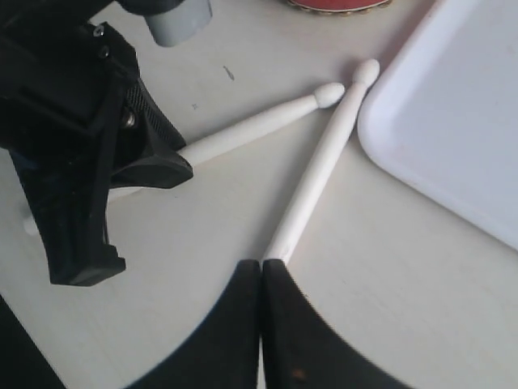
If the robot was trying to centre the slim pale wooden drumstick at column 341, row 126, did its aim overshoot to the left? yes
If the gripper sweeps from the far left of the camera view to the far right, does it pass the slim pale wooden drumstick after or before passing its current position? after
